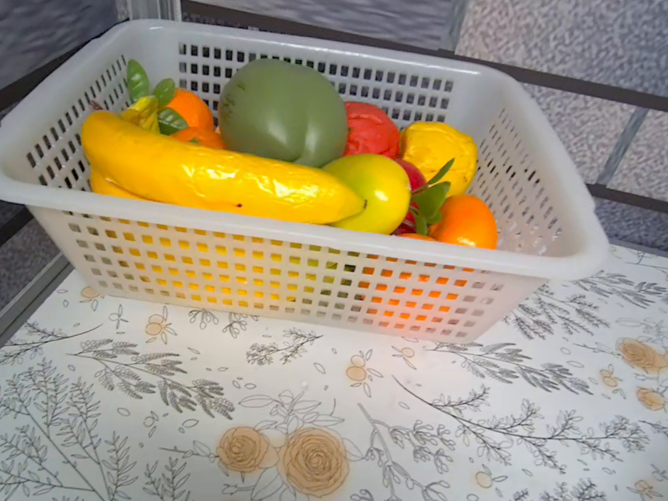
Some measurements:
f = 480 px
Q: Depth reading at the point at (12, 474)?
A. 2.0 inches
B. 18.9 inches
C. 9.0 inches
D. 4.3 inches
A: C.
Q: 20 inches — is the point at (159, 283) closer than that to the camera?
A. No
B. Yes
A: B.
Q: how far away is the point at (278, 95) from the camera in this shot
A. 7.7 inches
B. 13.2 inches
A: B.
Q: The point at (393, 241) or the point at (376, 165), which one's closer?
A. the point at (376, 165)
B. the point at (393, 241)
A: B.
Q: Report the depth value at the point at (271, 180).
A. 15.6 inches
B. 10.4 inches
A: B.
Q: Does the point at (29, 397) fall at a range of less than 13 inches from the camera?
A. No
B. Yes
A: B.
